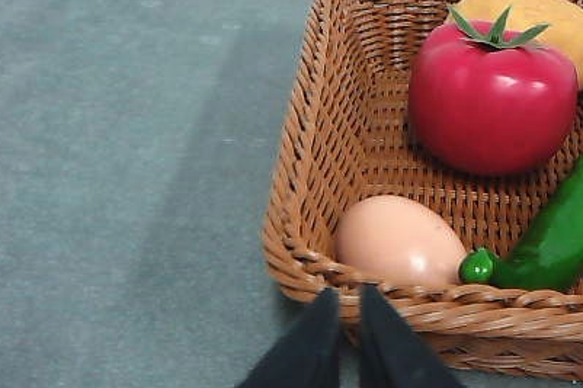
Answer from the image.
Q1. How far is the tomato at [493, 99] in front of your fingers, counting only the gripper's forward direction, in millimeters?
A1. 178 millimeters

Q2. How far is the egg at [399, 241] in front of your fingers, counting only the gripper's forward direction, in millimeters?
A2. 108 millimeters

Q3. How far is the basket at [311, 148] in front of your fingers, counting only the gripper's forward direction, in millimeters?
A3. 143 millimeters

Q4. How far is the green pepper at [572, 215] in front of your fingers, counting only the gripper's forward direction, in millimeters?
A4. 143 millimeters

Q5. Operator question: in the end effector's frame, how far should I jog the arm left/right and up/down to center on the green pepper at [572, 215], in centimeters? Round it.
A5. Right by 9 centimeters / down by 5 centimeters

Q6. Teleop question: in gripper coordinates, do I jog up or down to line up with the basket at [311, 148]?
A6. Down

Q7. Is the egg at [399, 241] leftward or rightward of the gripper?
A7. Right

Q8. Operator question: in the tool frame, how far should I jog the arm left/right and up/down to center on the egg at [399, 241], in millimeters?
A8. Right by 17 millimeters / down by 46 millimeters

